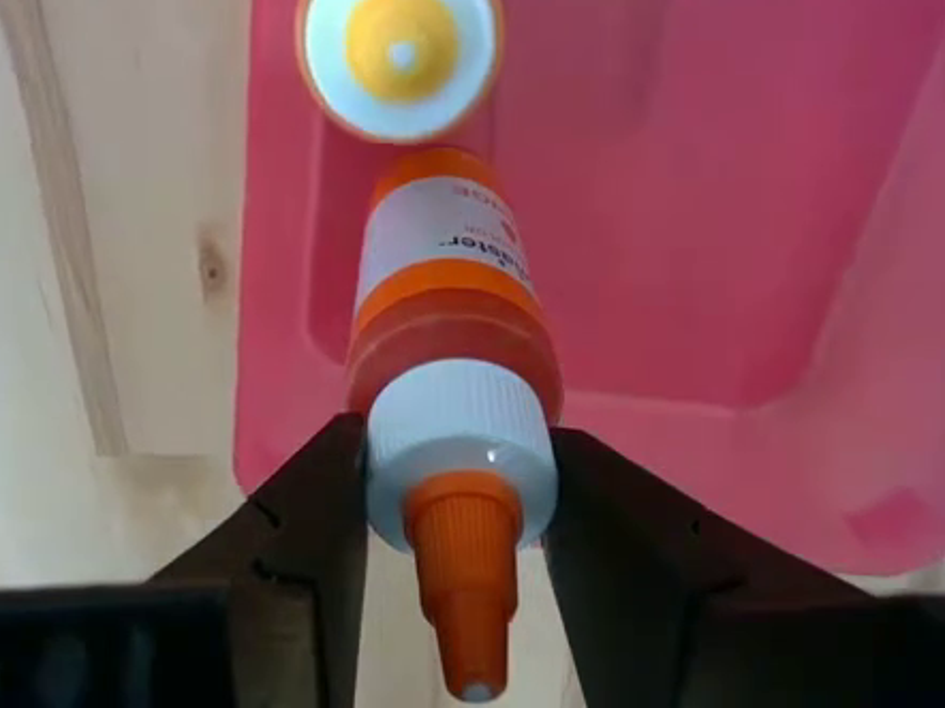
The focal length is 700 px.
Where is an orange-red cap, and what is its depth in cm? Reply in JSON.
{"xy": [462, 512], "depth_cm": 8.5}
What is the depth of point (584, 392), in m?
0.23
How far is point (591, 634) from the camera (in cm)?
8.4
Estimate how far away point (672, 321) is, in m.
0.22
